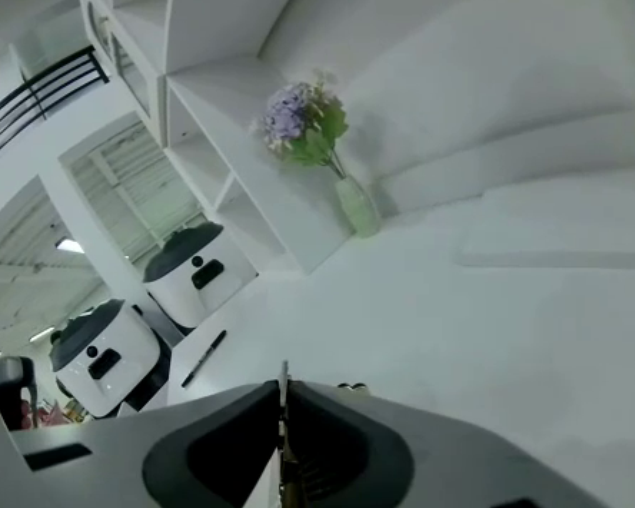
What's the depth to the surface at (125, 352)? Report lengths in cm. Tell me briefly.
68.1 cm, roughly.
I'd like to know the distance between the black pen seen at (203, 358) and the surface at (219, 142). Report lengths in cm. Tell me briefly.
Just about 42.3 cm.
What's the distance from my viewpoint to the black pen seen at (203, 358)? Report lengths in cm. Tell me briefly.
Somewhere near 34.7 cm.
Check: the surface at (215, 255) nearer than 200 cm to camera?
yes
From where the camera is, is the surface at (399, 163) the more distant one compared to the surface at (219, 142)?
yes
